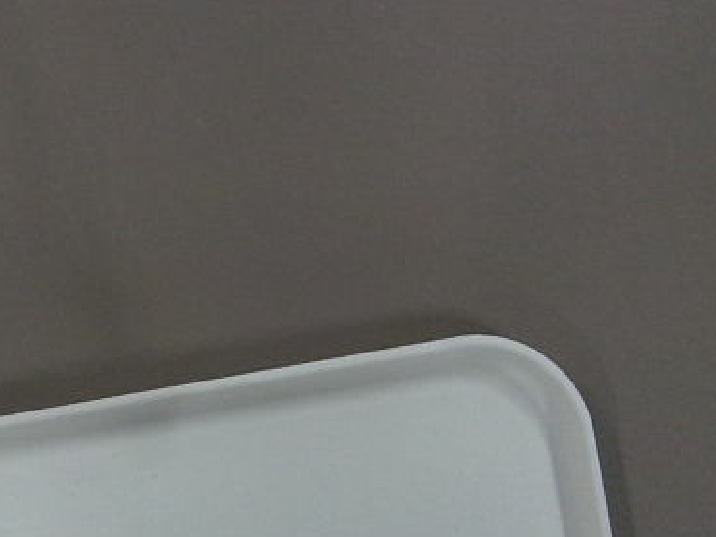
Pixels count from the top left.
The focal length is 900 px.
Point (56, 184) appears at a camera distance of 25.7 cm.
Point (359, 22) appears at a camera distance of 27.1 cm.
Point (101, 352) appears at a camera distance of 25.5 cm.
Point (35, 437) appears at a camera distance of 24.9 cm.
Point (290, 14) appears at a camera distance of 26.9 cm.
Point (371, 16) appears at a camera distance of 27.2 cm.
